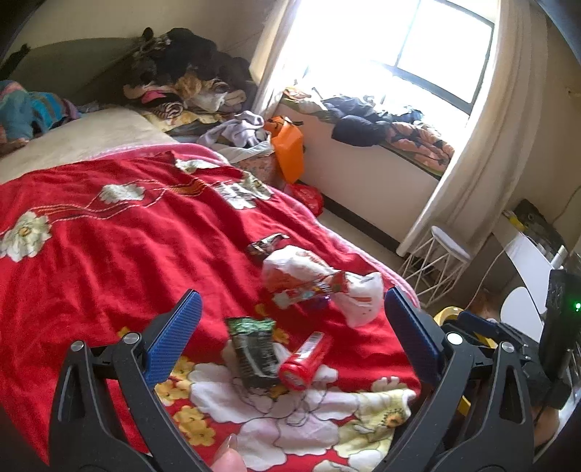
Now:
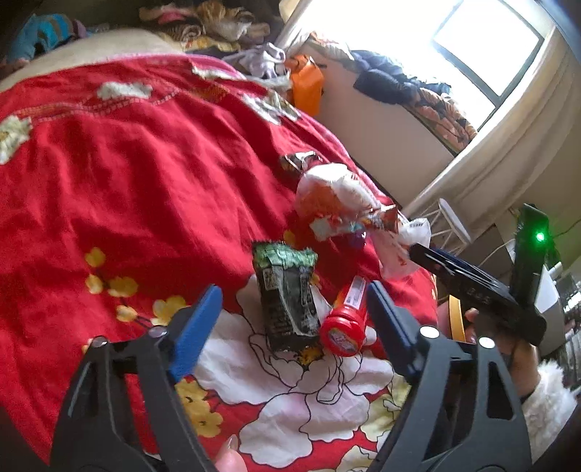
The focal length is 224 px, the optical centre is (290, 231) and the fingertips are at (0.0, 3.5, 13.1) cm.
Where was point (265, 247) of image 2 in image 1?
[235, 321]
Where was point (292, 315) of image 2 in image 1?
[256, 364]
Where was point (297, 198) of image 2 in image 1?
[264, 278]
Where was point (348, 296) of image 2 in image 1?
[301, 348]
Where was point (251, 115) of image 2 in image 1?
[225, 207]
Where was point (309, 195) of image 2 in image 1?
[270, 275]
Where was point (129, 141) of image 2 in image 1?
[134, 247]
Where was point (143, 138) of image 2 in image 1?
[144, 244]
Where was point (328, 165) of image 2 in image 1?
[284, 248]
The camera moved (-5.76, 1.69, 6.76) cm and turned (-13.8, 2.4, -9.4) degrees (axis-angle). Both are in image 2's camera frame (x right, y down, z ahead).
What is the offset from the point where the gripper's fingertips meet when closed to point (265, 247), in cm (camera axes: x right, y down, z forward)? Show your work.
Same point in image 1: (235, 321)
Lens distortion: too large to triangulate
Depth by eye: about 15.0 cm
Right of the camera = (x - centre x) * depth / focal length = (265 - 290) * 15.0 / 224 = -1.7 cm
Down from the camera = (y - centre y) * depth / focal length = (247 - 231) * 15.0 / 224 = 1.1 cm
Offset = (right, down, depth) - fingertips = (-1.7, 1.1, 15.0) - (0.0, 3.5, 13.1) = (-1.7, -2.4, 1.9) cm
Between the fingers? no
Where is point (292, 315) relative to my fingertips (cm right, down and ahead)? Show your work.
Same point in image 1: (256, 364)
Lens distortion: too large to triangulate
Depth by eye: about 13.2 cm
Right of the camera: about 0.1 cm
Down from the camera: about 5.2 cm
Offset = (right, down, depth) - fingertips = (0.1, 5.2, 13.2) - (0.0, 3.5, 13.1) = (0.1, 1.7, 0.1) cm
Between the fingers? maybe
